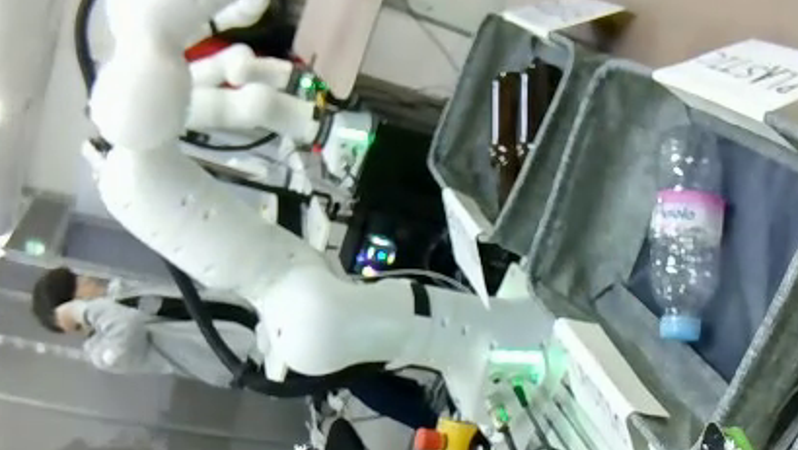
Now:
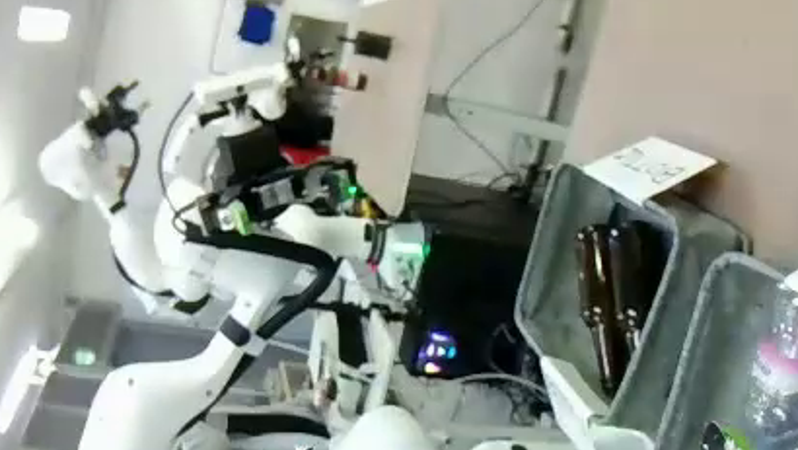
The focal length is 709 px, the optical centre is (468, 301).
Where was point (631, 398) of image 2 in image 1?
[517, 213]
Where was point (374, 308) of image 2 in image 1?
[315, 196]
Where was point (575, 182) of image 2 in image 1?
[498, 34]
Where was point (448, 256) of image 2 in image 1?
[393, 148]
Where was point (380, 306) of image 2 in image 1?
[321, 194]
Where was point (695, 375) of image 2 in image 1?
[575, 182]
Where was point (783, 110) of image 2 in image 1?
out of view
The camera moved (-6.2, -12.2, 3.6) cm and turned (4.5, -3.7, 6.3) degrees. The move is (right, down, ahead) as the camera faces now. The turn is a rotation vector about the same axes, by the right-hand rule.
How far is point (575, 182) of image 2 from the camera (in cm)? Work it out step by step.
Same point in image 1: (498, 34)
Lens distortion: too large to triangulate
Depth ≈ 78.4 cm
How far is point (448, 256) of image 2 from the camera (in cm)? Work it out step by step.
Same point in image 1: (393, 148)
Lens distortion: small
Without the rotation = (393, 148) rotated by (-4.5, 3.7, -6.3) degrees = (427, 212)
Shift in y = 212 - 256 = -44 px
Pixels from centre = 212 - 301 = -89 px
Depth = (focal length · move down - pixels from centre · move ahead) / shift = (709 · (-12.2) - (-89) · 3.6) / (-44) = (-8649.8 - (-320.4)) / (-44) = -8329.4 / (-44) = 189.3 cm
